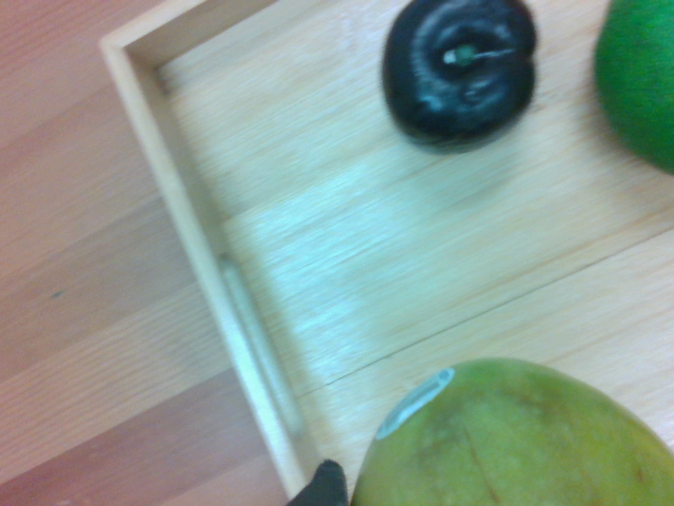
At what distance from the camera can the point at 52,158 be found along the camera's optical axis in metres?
0.287

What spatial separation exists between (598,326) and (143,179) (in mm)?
201

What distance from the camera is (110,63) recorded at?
0.263 meters

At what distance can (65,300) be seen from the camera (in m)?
0.285

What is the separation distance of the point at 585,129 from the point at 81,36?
22.0cm

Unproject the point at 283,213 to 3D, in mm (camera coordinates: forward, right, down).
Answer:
(274, -24, -14)

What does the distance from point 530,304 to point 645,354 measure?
1.87 inches

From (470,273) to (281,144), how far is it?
9.7 cm

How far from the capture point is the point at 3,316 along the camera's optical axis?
11.32 inches

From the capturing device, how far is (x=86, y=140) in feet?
0.936

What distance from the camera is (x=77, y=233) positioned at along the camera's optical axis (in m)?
0.285

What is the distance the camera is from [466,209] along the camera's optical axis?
26.5 centimetres

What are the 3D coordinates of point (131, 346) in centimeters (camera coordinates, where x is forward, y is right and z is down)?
(28.1, -9.1, 4.4)

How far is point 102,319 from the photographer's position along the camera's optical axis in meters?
0.283

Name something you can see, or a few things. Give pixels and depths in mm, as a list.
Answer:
- dark fruit (460,65): 223 mm

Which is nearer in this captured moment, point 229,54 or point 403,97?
point 403,97

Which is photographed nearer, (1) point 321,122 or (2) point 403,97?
(2) point 403,97

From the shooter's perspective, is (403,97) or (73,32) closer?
(403,97)
